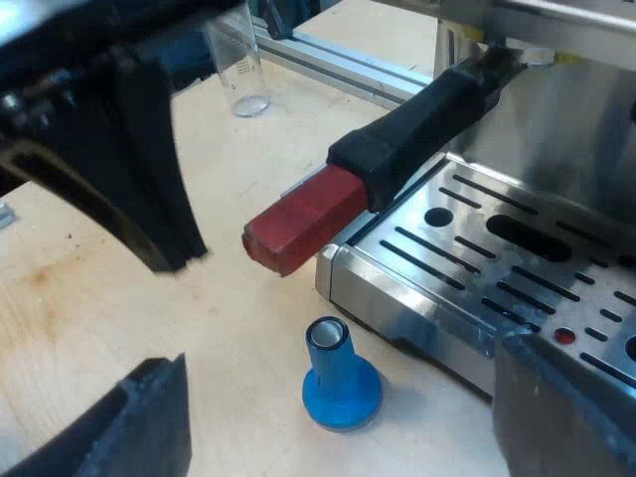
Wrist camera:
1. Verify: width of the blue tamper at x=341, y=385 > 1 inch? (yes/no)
yes
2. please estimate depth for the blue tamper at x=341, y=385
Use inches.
Somewhere near 14.0 inches.
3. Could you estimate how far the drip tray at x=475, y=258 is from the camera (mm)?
Somewhere near 375 millimeters.
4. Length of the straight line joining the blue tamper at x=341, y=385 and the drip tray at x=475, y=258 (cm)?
11.3 centimeters or so.
